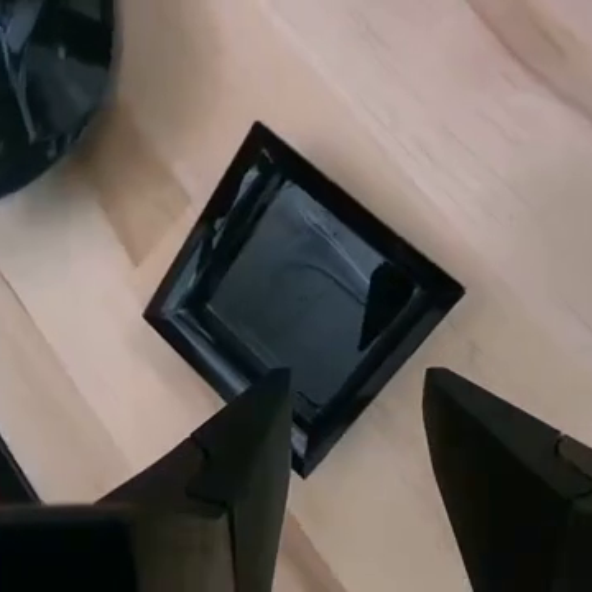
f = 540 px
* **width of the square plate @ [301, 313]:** 6.6 centimetres
